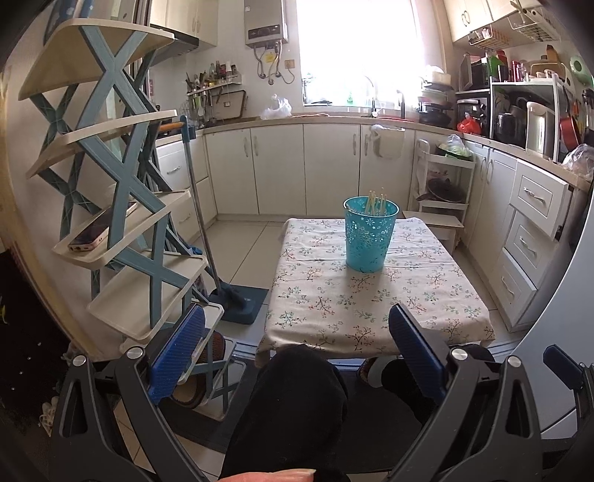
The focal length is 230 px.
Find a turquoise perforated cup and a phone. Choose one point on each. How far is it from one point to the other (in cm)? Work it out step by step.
Turquoise perforated cup: pixel (371, 237), depth ~ 49.1 cm
Phone: pixel (100, 230), depth ~ 26.6 cm
Offset across the image ~ 48.1 cm
Depth offset = 49.1 - 26.6 = 22.5 cm
Straight-line distance = sqrt(offset across the image**2 + depth offset**2) = sqrt(48.1**2 + 22.5**2) = 53.1 cm
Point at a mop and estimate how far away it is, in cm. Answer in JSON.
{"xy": [237, 300], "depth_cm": 94.5}
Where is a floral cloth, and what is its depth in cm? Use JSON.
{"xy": [427, 297], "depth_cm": 44.6}
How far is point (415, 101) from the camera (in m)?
1.55
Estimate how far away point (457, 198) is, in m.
1.18
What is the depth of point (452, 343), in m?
0.35
